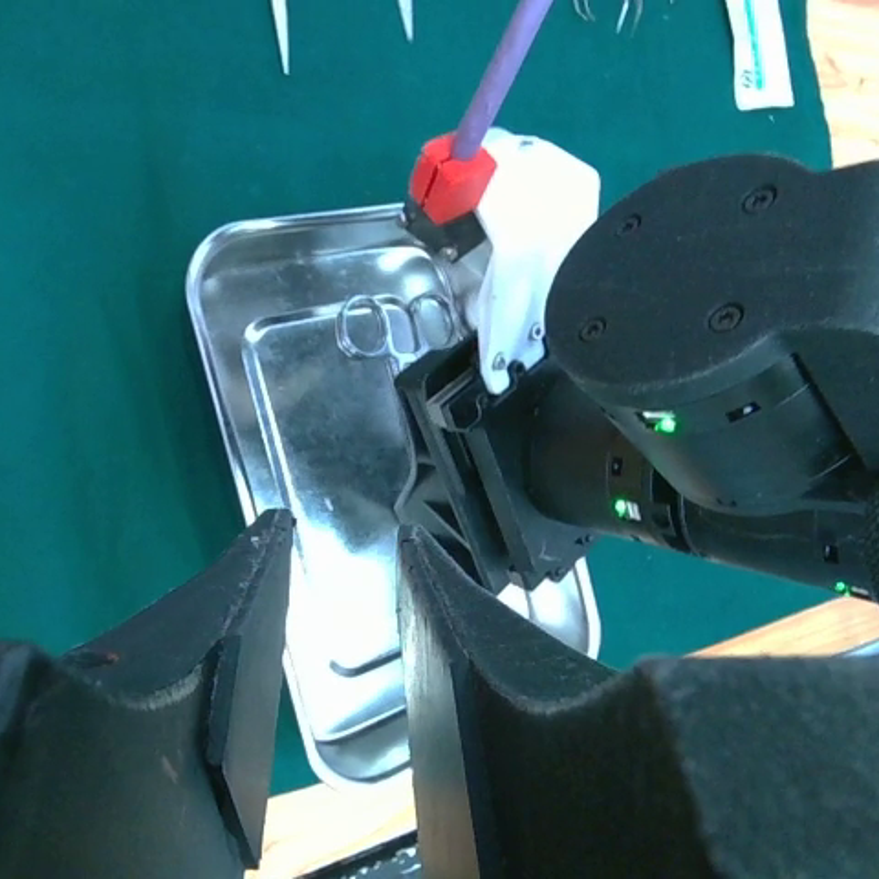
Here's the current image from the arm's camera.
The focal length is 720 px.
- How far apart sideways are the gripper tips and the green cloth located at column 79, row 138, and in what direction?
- left 12 centimetres
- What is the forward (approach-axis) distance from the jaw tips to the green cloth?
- 21 centimetres
